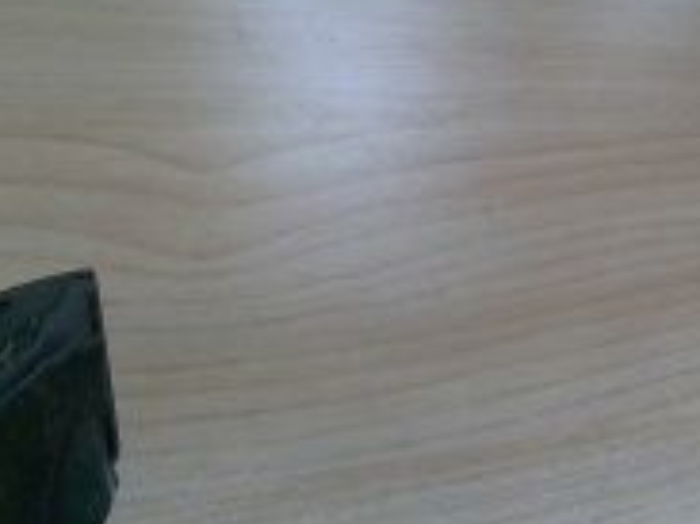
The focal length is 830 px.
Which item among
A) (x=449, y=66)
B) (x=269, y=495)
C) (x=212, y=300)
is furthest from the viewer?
(x=449, y=66)

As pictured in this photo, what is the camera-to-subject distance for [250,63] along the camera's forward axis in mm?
203

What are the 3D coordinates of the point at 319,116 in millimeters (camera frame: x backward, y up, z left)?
(-192, 33, 6)

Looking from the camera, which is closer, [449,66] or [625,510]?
[625,510]

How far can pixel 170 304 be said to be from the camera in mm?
149

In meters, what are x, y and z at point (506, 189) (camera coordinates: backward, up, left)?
(-0.184, 0.016, -0.035)

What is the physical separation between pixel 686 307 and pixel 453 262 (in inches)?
1.96

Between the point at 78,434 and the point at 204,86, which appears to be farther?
the point at 204,86

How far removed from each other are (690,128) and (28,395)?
187 mm

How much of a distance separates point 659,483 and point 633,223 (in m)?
0.066

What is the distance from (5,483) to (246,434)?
2.49 inches

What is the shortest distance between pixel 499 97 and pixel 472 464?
0.107m

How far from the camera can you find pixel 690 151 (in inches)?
8.06

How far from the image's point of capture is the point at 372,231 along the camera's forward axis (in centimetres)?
16.8

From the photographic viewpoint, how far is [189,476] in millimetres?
126

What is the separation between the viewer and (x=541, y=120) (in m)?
0.204

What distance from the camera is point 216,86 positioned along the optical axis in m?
0.194

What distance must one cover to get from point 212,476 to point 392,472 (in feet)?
0.090

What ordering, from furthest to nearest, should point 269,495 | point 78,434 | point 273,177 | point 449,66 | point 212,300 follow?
1. point 449,66
2. point 273,177
3. point 212,300
4. point 269,495
5. point 78,434

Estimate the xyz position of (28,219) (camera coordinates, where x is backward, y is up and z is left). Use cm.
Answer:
(-15.8, 0.8, 5.8)

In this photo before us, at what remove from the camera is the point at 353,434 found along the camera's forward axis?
0.135 metres

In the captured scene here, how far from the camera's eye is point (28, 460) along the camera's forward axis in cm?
7.5

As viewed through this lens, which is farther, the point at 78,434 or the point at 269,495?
the point at 269,495
